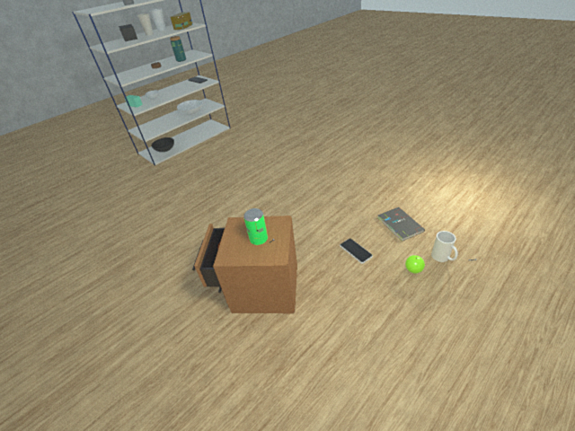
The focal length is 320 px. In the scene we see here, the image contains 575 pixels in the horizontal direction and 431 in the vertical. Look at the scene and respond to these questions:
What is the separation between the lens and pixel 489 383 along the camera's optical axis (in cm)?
99.7

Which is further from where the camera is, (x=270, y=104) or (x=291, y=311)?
(x=270, y=104)

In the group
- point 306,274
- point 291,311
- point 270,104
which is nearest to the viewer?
point 291,311

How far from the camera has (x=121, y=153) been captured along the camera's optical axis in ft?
7.87

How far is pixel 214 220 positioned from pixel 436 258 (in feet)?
3.58

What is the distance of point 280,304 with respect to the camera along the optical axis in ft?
3.98

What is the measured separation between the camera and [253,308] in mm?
1241

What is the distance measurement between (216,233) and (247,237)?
0.18 metres

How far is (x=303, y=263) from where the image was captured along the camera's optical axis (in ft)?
4.70

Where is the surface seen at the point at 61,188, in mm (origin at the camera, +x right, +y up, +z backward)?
(-1482, 180, -2109)

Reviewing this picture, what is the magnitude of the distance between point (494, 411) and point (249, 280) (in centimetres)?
83.7

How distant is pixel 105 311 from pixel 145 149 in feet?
4.66

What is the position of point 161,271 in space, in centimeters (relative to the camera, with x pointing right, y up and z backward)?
(-58.0, -25.8, -147.7)

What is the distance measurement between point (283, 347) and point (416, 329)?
1.575ft

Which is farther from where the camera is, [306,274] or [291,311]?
[306,274]

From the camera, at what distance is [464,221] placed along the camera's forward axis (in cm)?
152.9

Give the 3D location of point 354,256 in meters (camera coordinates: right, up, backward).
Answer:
(0.296, -0.181, -1.423)

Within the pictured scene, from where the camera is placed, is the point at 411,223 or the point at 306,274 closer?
the point at 306,274

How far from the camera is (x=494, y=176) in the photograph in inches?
69.31

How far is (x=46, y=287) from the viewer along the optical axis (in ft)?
4.83

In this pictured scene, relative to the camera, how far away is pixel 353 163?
78.26 inches

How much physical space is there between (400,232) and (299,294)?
564 millimetres

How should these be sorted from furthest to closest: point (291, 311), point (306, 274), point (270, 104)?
point (270, 104) → point (306, 274) → point (291, 311)
